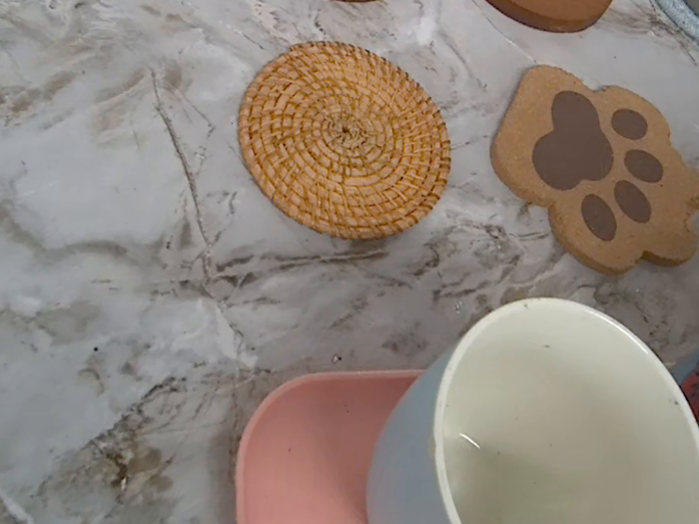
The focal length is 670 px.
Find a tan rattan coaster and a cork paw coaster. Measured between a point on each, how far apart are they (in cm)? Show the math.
Tan rattan coaster: at (343, 130), depth: about 33.2 cm
Cork paw coaster: at (584, 147), depth: about 36.8 cm
Gap in the image plane: about 13.0 cm
Depth gap = 36.8 - 33.2 = 3.6 cm
Straight-line distance = sqrt(gap in the image plane^2 + depth gap^2) = sqrt(13.0^2 + 3.6^2) = 13.5 cm
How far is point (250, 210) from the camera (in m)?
0.304
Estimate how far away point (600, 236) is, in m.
0.343
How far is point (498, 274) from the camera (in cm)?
32.4
